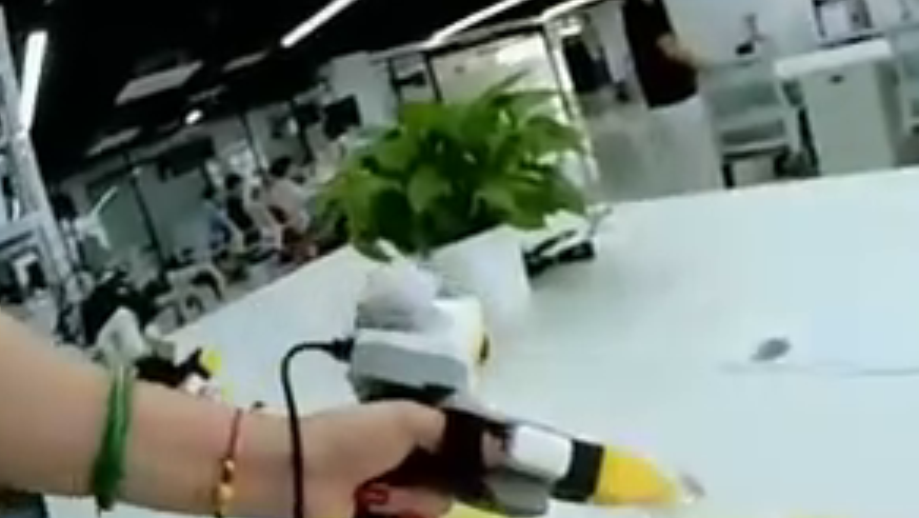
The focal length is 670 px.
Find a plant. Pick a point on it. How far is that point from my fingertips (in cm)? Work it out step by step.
Where the fingertips would meet: pixel (616, 515), depth ≈ 12.8 cm
Plant: pixel (468, 168), depth ≈ 84.6 cm
Ahead = object depth - fingertip depth = 84.6 - 12.8 = 71.8 cm
Right of the fingertips ≈ -12.9 cm
Down from the fingertips ≈ -15.1 cm
Distance = √(ahead² + right² + down²) = √(71.8² + (-12.9)² + (-15.1)²) = 74.5 cm
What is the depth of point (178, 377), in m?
0.960
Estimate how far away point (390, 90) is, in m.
5.408
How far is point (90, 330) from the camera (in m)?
1.199
